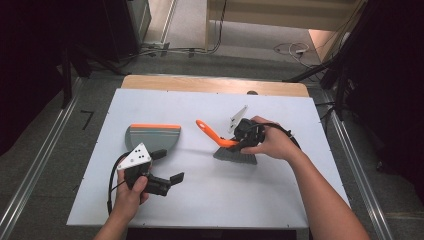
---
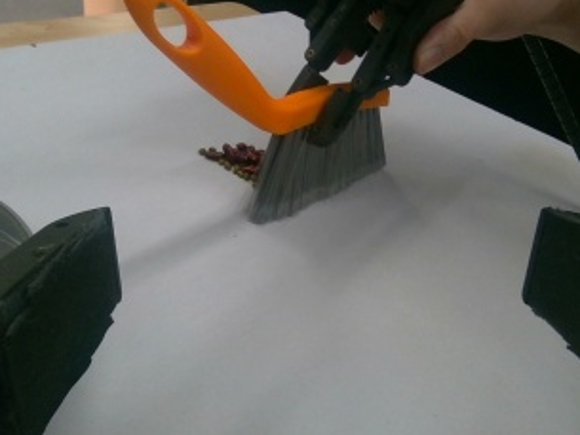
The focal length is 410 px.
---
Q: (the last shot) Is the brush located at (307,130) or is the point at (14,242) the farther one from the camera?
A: That would be the brush located at (307,130).
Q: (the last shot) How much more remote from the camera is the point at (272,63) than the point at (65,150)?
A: Approximately 20.2 cm.
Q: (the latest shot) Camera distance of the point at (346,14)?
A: The camera is 25.4 cm from the point at (346,14).
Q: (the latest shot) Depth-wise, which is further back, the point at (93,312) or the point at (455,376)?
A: The point at (455,376), I'd say.
